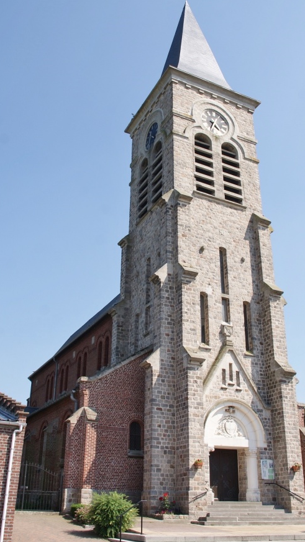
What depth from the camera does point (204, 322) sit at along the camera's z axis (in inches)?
925

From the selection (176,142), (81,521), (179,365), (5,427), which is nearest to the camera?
(5,427)

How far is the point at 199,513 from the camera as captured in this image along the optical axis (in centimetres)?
1907

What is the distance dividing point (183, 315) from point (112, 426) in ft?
18.0

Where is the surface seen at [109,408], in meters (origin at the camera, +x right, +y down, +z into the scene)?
(-1.79, 5.75, 21.83)

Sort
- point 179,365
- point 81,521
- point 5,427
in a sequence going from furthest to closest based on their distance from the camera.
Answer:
point 179,365 → point 81,521 → point 5,427

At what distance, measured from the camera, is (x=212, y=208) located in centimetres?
2617

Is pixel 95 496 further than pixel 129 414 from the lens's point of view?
No

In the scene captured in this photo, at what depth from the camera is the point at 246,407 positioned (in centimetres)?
2270

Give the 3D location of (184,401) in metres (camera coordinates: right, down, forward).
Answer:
(1.27, 5.23, 20.76)

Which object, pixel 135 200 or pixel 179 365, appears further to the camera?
pixel 135 200

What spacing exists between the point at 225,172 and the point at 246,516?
17220 mm

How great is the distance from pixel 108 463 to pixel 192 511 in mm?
3989

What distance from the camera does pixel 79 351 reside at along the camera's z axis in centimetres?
3642

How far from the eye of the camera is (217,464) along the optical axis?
875 inches

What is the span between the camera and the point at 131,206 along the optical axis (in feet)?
104

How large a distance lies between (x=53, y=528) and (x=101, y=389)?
6152 mm

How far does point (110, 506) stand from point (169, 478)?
563 centimetres

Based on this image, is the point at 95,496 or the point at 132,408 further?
the point at 132,408

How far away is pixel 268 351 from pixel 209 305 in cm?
365

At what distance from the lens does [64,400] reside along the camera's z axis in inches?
1045

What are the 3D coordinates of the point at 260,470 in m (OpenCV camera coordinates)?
(4.59, 8.44, 22.08)

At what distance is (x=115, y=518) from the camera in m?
15.3
